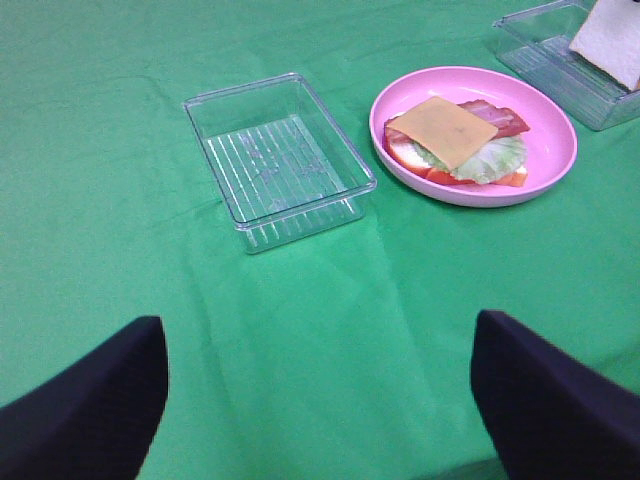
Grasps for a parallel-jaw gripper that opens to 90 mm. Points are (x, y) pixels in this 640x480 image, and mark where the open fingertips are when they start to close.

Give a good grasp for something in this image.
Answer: [[300, 136], [339, 118]]

